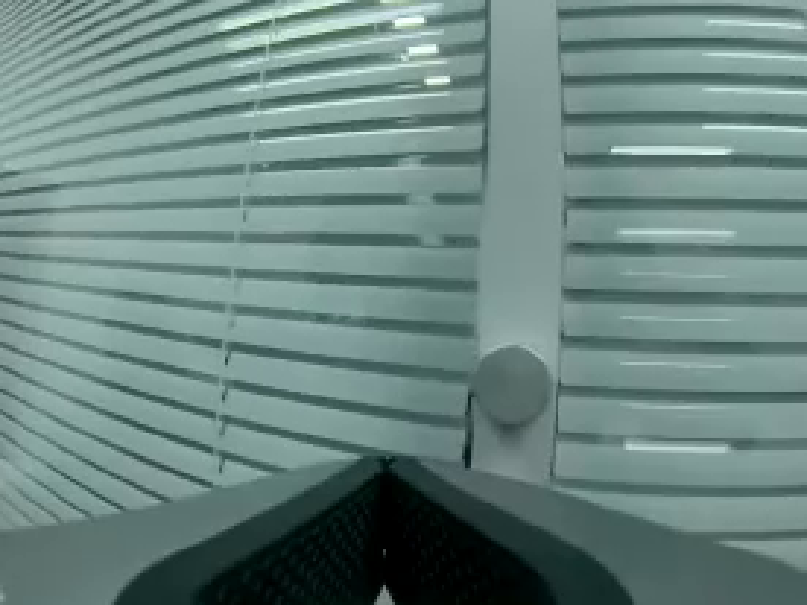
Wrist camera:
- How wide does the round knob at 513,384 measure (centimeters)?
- ~3.1 cm
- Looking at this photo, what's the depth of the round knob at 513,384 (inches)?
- ~6.5 in
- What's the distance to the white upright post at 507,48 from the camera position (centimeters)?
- ~19.4 cm
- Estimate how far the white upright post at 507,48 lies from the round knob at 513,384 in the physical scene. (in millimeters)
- ~151 mm
